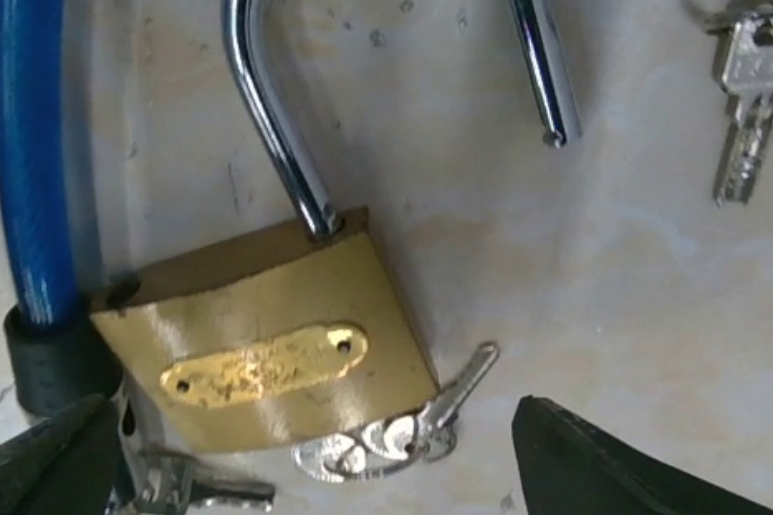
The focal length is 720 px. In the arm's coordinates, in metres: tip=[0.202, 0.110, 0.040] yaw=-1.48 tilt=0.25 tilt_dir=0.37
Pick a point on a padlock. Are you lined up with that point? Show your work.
Padlock: at (259, 333)
Where the gripper would land: (325, 373)
Offset right in the image ≈ -0.014 m
Offset up in the image ≈ 0.010 m
Image right, in the arm's axes = (cos(yaw), sin(yaw)) = (cos(-1.48), sin(-1.48)) = (0.091, -0.996)
Image up, in the arm's axes = (-sin(yaw), cos(yaw)) = (0.996, 0.091)
Move = offset right × image right + offset up × image up = -0.014 × (0.091, -0.996) + 0.010 × (0.996, 0.091) = (0.009, 0.015) m
Goal = tip + move = (0.202, 0.110) + (0.009, 0.015) = (0.211, 0.125) m
Length of the move = √(0.009² + 0.015²) = 0.017 m
Lined up (within 0.02 m)? 0.017 < 0.02, so yes
